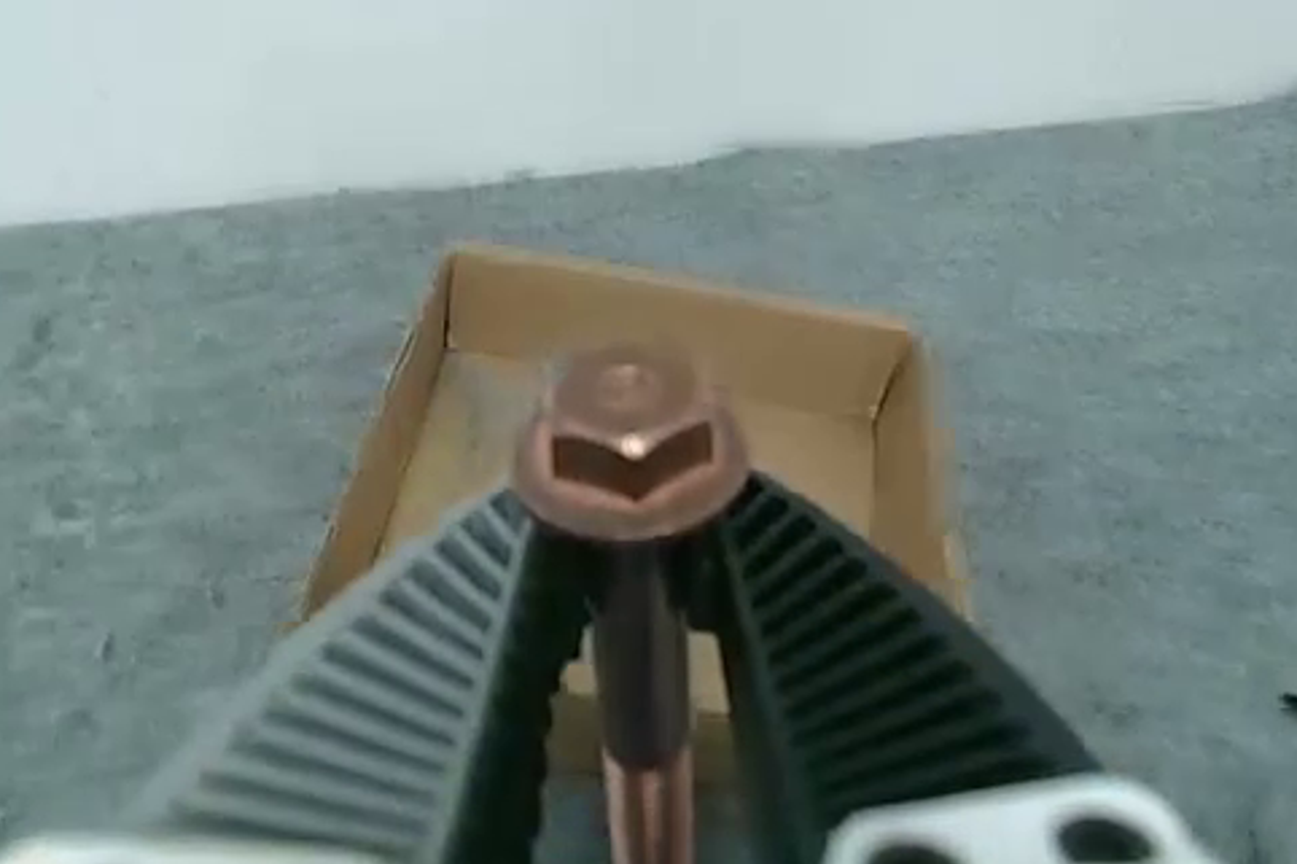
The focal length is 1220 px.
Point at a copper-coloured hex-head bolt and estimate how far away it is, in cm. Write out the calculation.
Location: (628, 450)
Opposite edges: (541, 404), (731, 499)
Size in pixels = √((731 − 541)² + (499 − 404)²) = 212 px
Physical size ≈ 2.0 cm
Depth = focal length × physical size ÷ size in pixels = 1220 × 2.0 ÷ 212 = 11.5 cm
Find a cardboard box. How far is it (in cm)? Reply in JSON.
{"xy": [827, 386], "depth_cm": 47.0}
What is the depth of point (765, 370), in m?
0.466
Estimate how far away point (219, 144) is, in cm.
53.1
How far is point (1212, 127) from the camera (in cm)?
69.3
